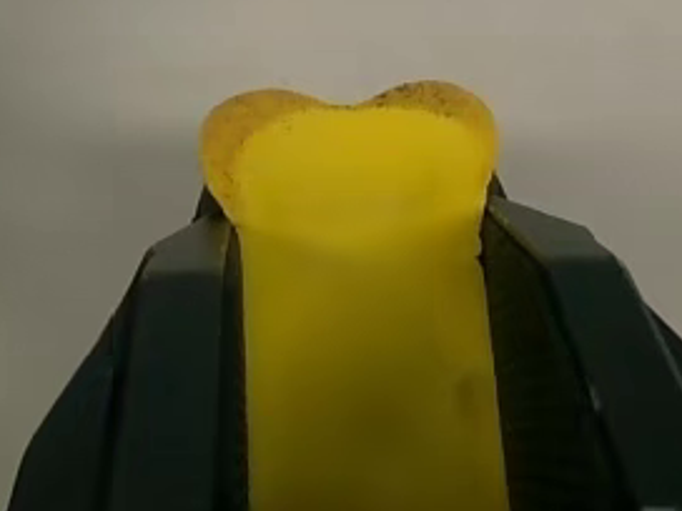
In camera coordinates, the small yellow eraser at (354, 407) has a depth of 0.089 meters.
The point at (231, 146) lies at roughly 0.100 meters from the camera.
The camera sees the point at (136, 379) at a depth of 0.070 meters.
